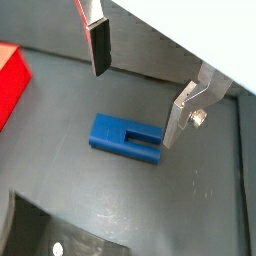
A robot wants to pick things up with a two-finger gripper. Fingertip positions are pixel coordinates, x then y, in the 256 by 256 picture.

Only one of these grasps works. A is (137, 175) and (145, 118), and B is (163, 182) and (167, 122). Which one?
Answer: A

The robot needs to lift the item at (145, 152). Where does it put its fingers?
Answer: [[120, 165], [130, 118]]

